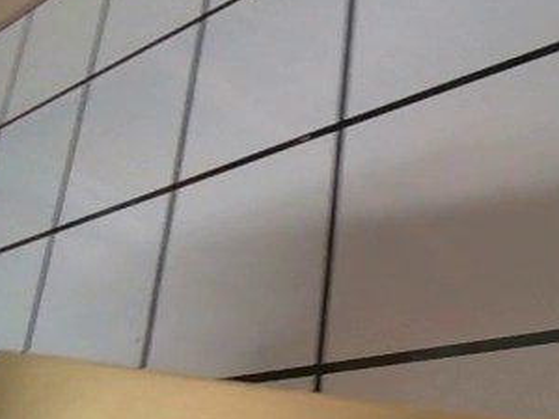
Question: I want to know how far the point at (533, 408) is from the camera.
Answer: Looking through the camera, the point at (533, 408) is about 19.3 cm away.

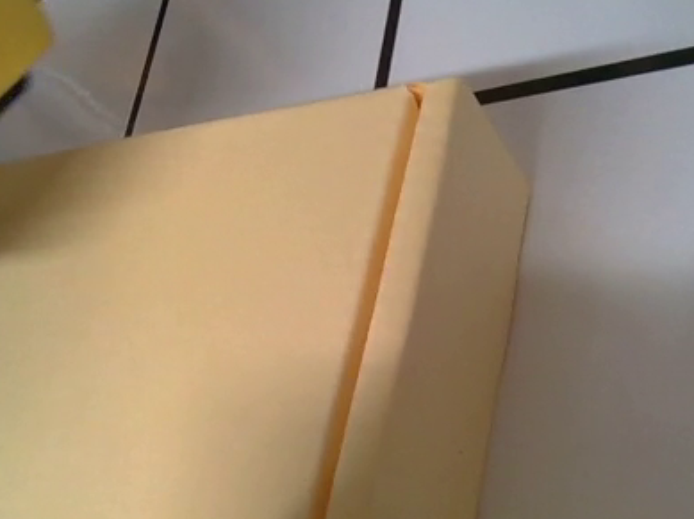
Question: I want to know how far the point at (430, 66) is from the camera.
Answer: Looking through the camera, the point at (430, 66) is about 17.3 cm away.

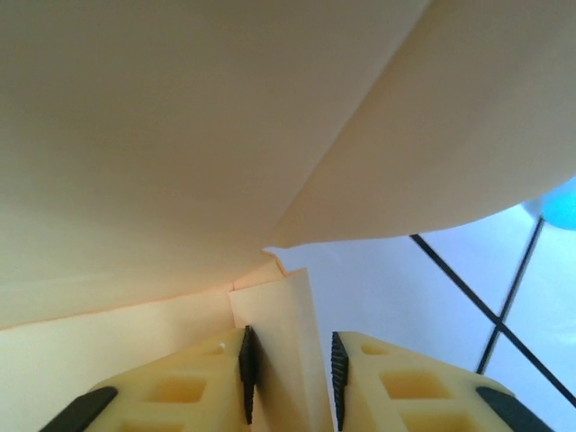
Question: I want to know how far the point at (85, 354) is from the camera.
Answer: Looking through the camera, the point at (85, 354) is about 8.7 cm away.

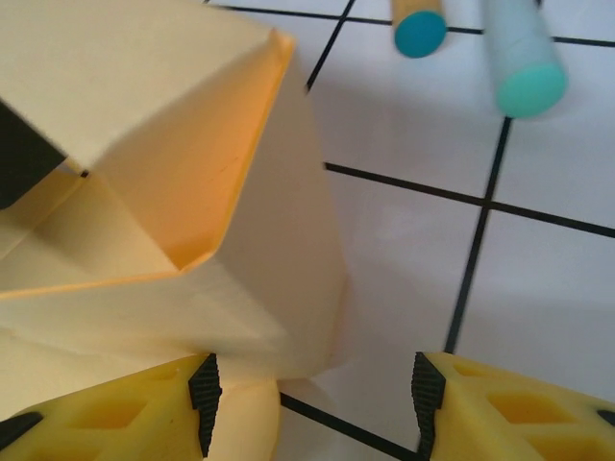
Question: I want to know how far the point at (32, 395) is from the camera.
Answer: Looking through the camera, the point at (32, 395) is about 15.7 cm away.

